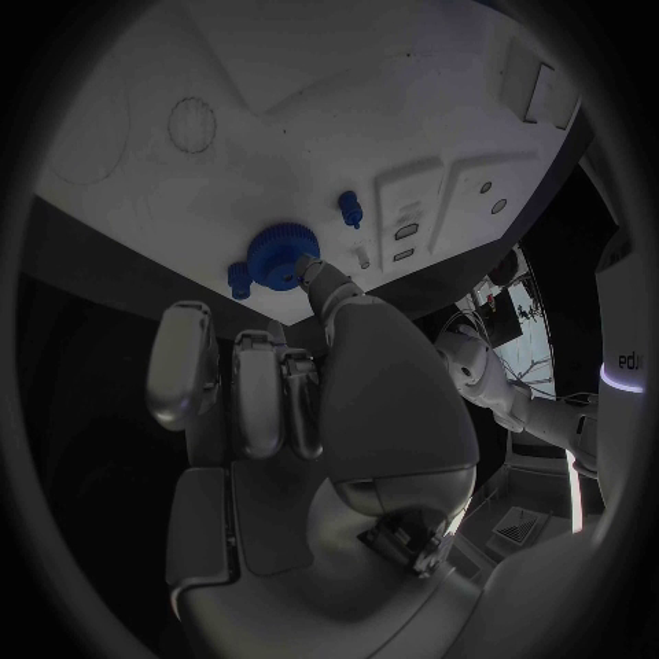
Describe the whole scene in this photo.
A grey robotic hand reaches toward a pale work surface in a dim, fisheye view. Blue plastic parts, including a toothed gear, sit on the surface near the fingers. Another robot arm and some cluttered equipment are visible in the background on the right.
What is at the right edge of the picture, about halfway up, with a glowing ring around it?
A light-coloured robot body part
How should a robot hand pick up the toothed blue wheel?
Grip it gently by opposite sides of its rim and lift it straight away from the surface.
Now find how far pixel (360,136) is from the small blue peg near (350,209). A rough figure will do.
I'd say 4 cm.
The small blue peg near (350,209) is how far from the camera? A rough figure will do.
Roughly 11 cm from the viewpoint.
Work out how far pixel (191,231) is from the camera's viewpoint. A rough figure will do.
Its depth is about 10 cm.
